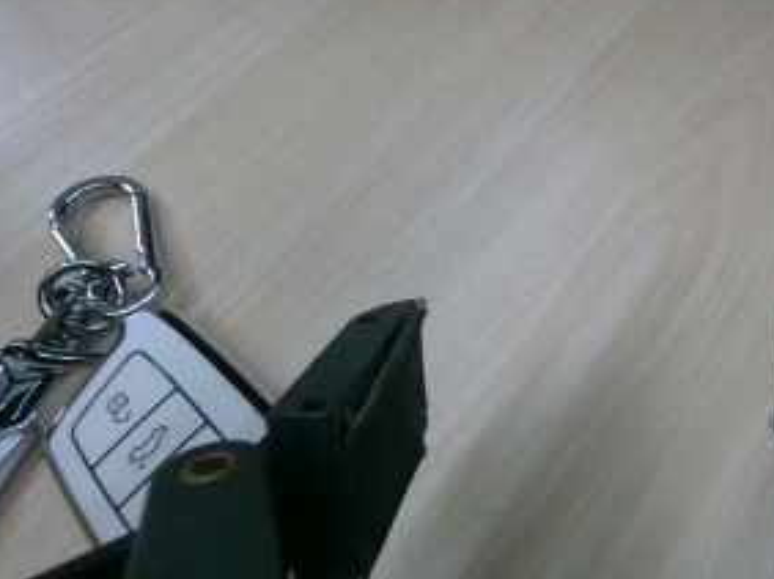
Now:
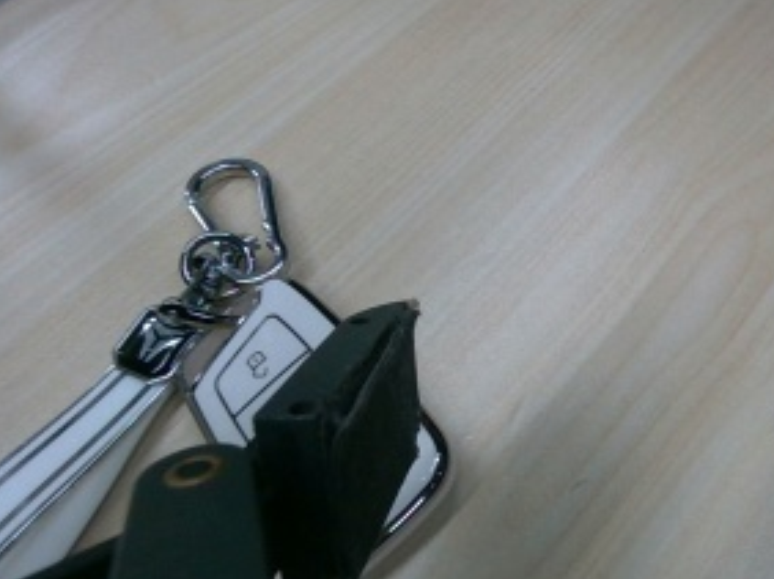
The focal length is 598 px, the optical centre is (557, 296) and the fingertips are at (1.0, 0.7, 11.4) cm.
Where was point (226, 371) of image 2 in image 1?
[83, 418]
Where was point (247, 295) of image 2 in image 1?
[113, 329]
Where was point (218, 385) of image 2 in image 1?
[74, 433]
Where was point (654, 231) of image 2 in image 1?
[568, 234]
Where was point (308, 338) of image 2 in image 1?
[178, 375]
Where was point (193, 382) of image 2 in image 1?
[48, 431]
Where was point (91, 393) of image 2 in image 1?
out of view
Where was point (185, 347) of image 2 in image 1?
[43, 390]
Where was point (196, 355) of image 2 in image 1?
[53, 399]
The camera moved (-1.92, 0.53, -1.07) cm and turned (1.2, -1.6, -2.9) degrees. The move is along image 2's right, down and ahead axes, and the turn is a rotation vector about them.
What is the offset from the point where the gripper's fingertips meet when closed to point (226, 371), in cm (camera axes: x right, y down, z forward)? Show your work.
Same point in image 1: (83, 418)
Lens distortion: small
With the camera's turn undone = (83, 418) rotated by (-1.2, 1.6, 2.9) degrees = (102, 405)
Disparity in x = 102 - 226 = -124 px
Pixels from centre = 102 - 557 = -455 px
Depth = (focal length · move right - pixels from centre · move ahead) / disparity = (598 · (-1.92) - (-455) · (-1.07)) / (-124) = (-1148.16 - 486.85) / (-124) = -1635.01 / (-124) = 13.2 cm
Right of the camera = (x - centre x) · depth / focal length = (226 - 557) · 13.2 / 598 = -7.3 cm
Down from the camera = (y - centre y) · depth / focal length = (371 - 296) · 13.2 / 598 = 1.7 cm
Offset = (right, down, depth) - fingertips = (-7.3, 1.7, 13.2) - (1.0, 0.7, 11.4) = (-8.3, 1.0, 1.8) cm
Between the fingers? no
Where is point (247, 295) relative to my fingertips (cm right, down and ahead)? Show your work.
Same point in image 1: (113, 329)
Lens distortion: small
With the camera's turn undone = (113, 329) rotated by (-1.2, 1.6, 2.9) degrees = (137, 319)
Disparity in x = 137 - 247 = -110 px
Pixels from centre = 137 - 557 = -420 px
Depth = (focal length · move right - pixels from centre · move ahead) / disparity = (598 · (-1.92) - (-420) · (-1.07)) / (-110) = (-1148.16 - 449.4) / (-110) = -1597.56 / (-110) = 14.5 cm
Right of the camera = (x - centre x) · depth / focal length = (247 - 557) · 14.5 / 598 = -7.5 cm
Down from the camera = (y - centre y) · depth / focal length = (295 - 296) · 14.5 / 598 = 0.0 cm
Offset = (right, down, depth) - fingertips = (-7.5, 0.0, 14.5) - (1.0, 0.7, 11.4) = (-8.5, -0.7, 3.1) cm
Between the fingers? no
